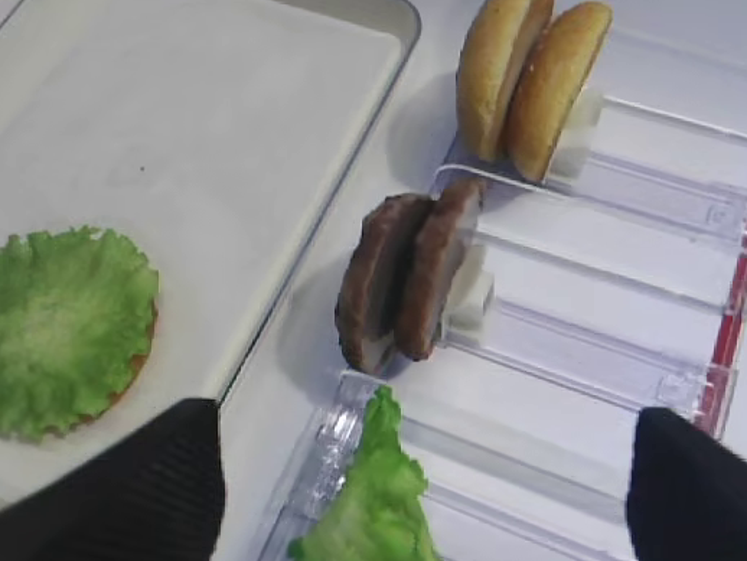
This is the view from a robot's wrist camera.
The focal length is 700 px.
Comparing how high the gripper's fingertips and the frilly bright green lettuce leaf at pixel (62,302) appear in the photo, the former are lower.
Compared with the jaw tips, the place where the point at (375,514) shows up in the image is lower.
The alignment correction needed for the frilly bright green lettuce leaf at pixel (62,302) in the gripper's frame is 19.3 cm left and 7.2 cm down.
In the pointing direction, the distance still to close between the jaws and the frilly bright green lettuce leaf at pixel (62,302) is 23.9 cm.
